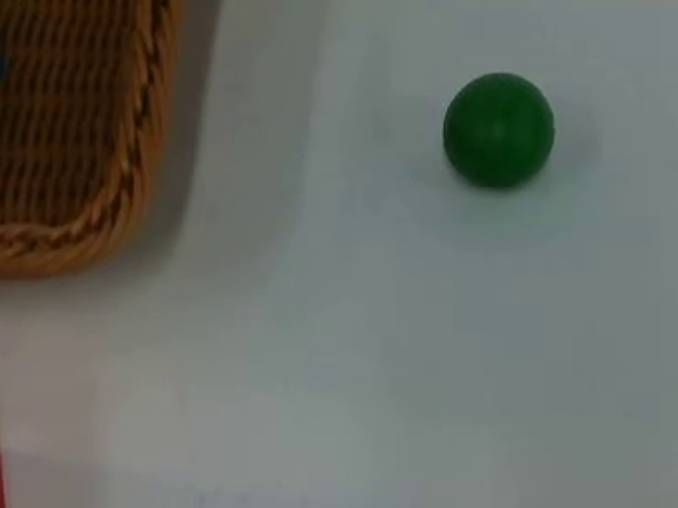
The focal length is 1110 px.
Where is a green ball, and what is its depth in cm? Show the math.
Pixel: (501, 123)
Opposite edges: (499, 74), (499, 187)
Apparent size = 187 - 74 = 113 px
Real size ≈ 4.3 cm
Depth = focal length * real size / apparent size = 1110 * 4.3 / 113 = 42.2 cm
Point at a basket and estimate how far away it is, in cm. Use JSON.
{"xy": [28, 184], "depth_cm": 45.0}
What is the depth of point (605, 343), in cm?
43.0
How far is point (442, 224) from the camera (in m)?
0.455
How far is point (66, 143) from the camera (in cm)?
45.8
